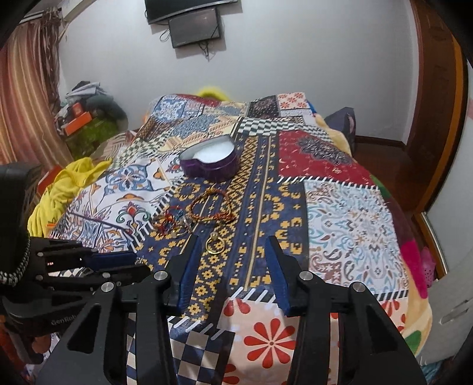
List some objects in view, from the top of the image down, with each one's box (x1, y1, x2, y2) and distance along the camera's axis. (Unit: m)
- yellow towel: [196, 87, 230, 102]; 1.335 m
- patchwork bedspread: [51, 93, 432, 385]; 0.228 m
- purple heart-shaped box: [179, 135, 240, 182]; 0.286 m
- brown beaded bracelet: [188, 187, 236, 223]; 0.204 m

